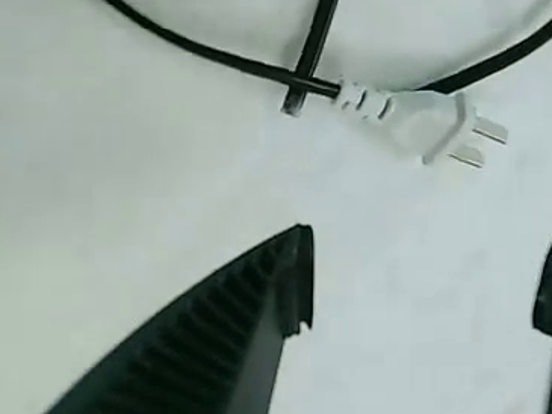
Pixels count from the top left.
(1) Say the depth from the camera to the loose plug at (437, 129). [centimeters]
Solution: 21.2cm.
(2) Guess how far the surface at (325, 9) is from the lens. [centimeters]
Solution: 19.1cm.
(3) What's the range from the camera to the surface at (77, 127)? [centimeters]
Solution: 19.1cm.
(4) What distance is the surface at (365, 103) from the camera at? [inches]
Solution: 8.0in.
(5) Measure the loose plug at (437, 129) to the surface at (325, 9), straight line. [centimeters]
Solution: 5.3cm.
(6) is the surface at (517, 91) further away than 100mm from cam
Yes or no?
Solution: Yes.
